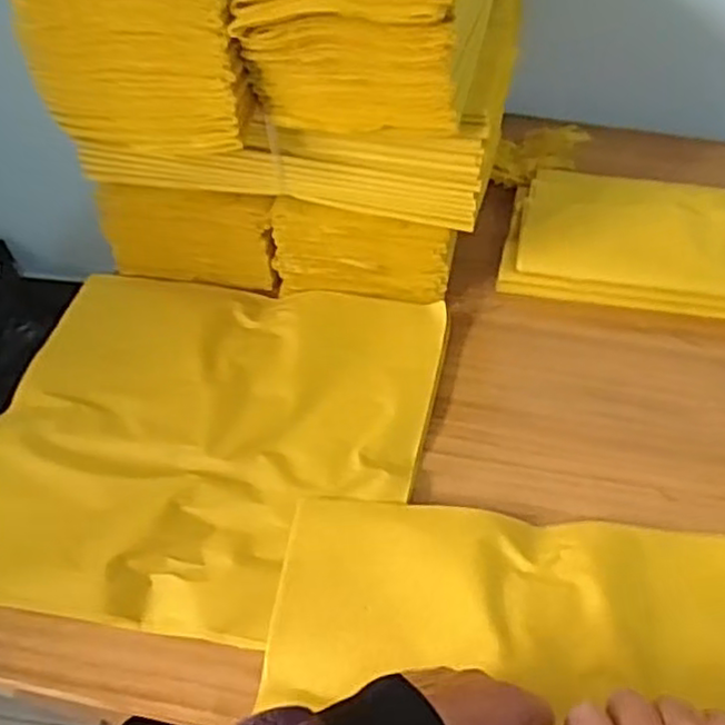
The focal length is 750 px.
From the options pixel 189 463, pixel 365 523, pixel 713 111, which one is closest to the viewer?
pixel 365 523

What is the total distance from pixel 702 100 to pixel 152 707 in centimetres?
76.7

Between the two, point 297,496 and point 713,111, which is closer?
point 297,496

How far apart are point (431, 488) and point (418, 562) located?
7.0 centimetres

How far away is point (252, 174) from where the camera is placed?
597mm

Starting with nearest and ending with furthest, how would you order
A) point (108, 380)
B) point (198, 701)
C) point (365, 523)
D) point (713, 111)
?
point (198, 701) < point (365, 523) < point (108, 380) < point (713, 111)

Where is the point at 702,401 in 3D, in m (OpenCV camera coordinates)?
(0.265, 0.031, 0.554)

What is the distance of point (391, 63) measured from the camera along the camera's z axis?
18.96 inches

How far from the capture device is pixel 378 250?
0.607 metres

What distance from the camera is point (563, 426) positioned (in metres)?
0.553

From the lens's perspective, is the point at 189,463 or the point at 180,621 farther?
the point at 189,463

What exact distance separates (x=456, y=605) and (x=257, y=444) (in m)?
0.194

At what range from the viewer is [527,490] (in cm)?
51.6

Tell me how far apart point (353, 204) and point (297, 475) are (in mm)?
212

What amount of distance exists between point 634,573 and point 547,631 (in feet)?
0.243

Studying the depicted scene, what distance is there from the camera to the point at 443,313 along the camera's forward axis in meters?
0.603

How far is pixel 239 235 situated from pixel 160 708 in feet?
1.183

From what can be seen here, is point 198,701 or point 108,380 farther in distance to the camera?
point 108,380

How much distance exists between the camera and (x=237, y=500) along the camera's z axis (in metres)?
0.521

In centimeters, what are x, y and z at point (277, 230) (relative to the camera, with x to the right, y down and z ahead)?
(-6.5, -10.4, 61.7)

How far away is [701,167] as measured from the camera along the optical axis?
0.731m

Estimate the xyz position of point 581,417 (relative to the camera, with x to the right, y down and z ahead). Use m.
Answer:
(0.169, 0.043, 0.559)

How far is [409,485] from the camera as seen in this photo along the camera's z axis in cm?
51.4
